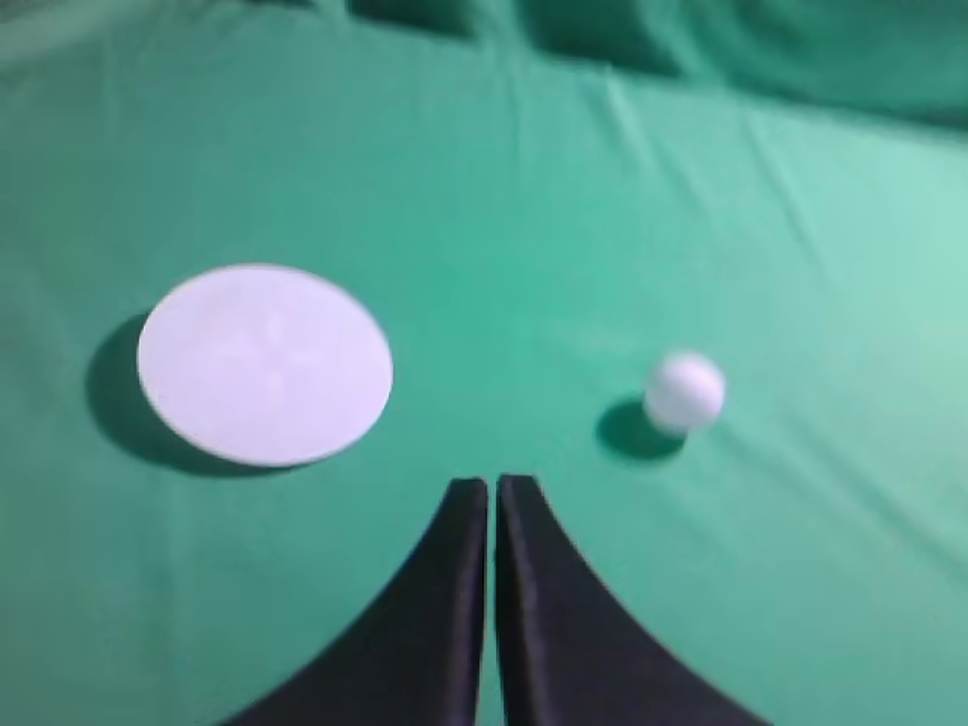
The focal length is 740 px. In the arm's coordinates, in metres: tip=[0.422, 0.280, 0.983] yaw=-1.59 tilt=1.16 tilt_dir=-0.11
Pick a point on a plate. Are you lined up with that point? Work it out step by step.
Plate: pixel (265, 366)
Going straight down, the gripper lands: below the picture
Offset right in the picture ~ -0.074 m
Offset up in the picture ~ 0.180 m
Picture right, in the arm's axes = (cos(yaw), sin(yaw)) = (cos(-1.59), sin(-1.59)) = (-0.019, -1.000)
Picture up, in the arm's axes = (-sin(yaw), cos(yaw)) = (1.000, -0.019)
Move = offset right * picture right + offset up * picture up = -0.074 * (-0.019, -1.000) + 0.180 * (1.000, -0.019) = (0.181, 0.071) m
New position = tip + move = (0.422, 0.280) + (0.181, 0.071) = (0.603, 0.351) m
Distance to move = sqrt(0.181**2 + 0.071**2) = 0.194 m
Lined up (within 0.02 m)? 0.194 >= 0.02, so no
